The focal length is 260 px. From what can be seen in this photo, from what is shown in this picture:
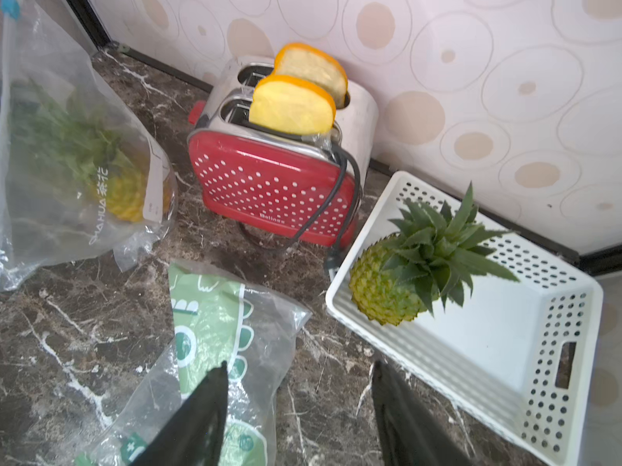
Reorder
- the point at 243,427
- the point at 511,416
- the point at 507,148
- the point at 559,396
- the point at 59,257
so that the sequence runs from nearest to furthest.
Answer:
the point at 59,257 → the point at 243,427 → the point at 559,396 → the point at 511,416 → the point at 507,148

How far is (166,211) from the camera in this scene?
1.453 ft

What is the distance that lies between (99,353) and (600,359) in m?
0.821

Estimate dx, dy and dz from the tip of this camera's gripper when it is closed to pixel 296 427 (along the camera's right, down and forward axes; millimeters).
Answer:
(-18, 209, 278)

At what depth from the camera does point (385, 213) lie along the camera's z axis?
50.6 centimetres

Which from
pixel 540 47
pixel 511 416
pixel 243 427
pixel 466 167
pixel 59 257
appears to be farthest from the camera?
pixel 466 167

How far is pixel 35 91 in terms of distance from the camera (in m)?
0.217

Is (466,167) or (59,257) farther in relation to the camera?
(466,167)

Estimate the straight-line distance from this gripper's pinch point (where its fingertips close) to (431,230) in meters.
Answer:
0.211

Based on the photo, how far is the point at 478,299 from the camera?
0.463m

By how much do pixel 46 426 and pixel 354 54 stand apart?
68.4cm

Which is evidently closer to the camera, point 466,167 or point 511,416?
point 511,416

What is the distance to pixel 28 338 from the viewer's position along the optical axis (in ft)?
1.239

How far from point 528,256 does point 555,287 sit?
0.076 meters

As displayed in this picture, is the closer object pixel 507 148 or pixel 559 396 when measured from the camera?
pixel 559 396

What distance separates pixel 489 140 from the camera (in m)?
0.448

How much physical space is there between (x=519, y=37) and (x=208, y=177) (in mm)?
435

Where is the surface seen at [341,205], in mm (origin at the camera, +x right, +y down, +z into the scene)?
(40, -34, 350)

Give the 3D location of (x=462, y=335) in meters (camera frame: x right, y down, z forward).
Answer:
(0.247, 0.156, 0.439)

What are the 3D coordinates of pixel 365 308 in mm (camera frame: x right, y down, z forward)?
(79, 103, 390)

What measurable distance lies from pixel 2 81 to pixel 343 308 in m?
0.435

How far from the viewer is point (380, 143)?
547 millimetres

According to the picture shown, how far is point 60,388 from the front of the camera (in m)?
0.360

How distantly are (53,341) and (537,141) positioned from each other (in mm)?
793

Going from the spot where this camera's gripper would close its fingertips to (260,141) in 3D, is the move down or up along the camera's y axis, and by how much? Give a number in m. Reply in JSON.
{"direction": "up", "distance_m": 0.152}

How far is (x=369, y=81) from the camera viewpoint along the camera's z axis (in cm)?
45.7

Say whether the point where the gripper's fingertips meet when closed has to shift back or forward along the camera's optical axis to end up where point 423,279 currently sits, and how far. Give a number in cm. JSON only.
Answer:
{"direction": "forward", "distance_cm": 18.7}
